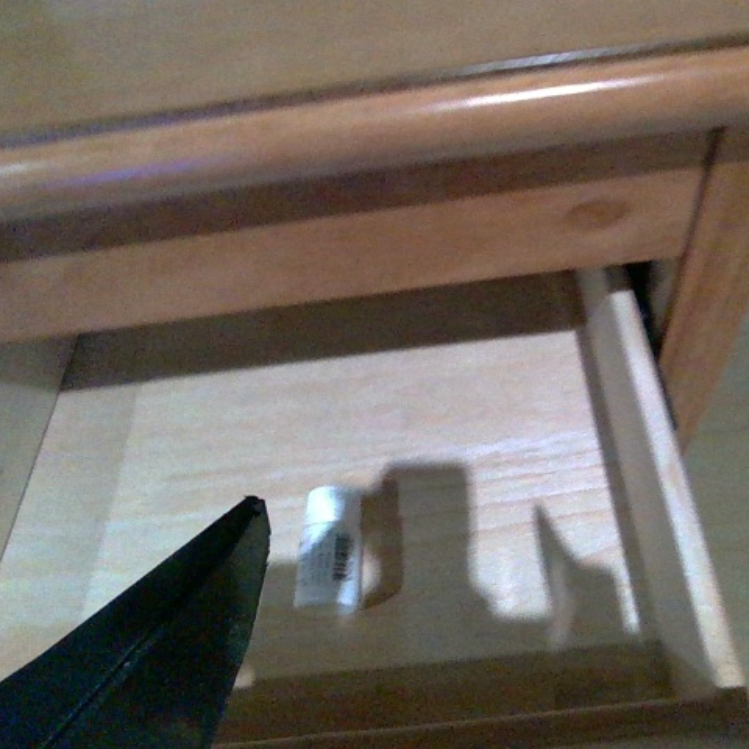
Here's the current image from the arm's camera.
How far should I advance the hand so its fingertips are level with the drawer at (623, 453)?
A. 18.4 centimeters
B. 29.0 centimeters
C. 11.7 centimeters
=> A. 18.4 centimeters
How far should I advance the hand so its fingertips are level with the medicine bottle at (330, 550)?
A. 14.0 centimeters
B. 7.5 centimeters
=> A. 14.0 centimeters
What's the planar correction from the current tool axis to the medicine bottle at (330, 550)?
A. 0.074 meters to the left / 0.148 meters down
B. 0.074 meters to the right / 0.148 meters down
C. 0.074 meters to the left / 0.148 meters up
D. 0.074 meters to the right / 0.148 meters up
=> A. 0.074 meters to the left / 0.148 meters down
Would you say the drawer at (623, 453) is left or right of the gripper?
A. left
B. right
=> B. right
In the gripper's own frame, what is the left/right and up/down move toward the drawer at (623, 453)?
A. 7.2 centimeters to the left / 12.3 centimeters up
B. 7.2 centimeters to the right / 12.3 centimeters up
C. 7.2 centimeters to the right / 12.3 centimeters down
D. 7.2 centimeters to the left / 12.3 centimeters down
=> C. 7.2 centimeters to the right / 12.3 centimeters down
